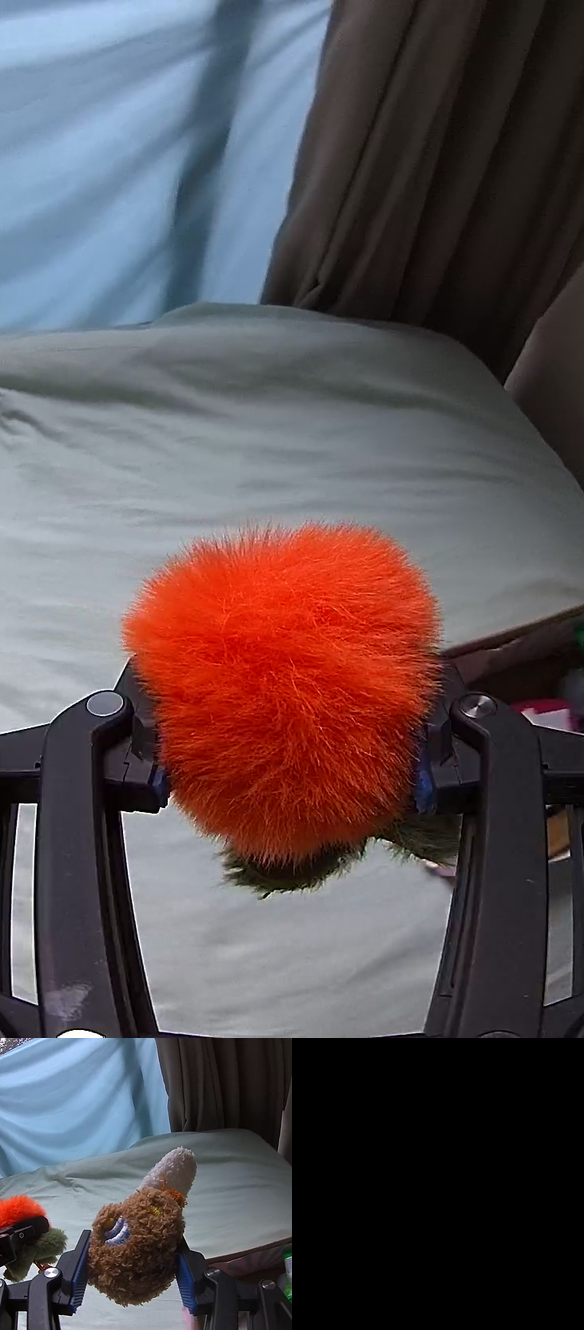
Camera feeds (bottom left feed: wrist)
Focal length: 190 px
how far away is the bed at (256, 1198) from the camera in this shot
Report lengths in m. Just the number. 0.414
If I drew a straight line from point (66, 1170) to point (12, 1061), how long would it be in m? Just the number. 0.610
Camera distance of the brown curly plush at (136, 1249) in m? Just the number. 0.092
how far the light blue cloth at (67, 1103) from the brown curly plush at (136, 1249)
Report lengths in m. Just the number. 0.840
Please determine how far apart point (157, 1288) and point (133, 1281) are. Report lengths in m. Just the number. 0.016
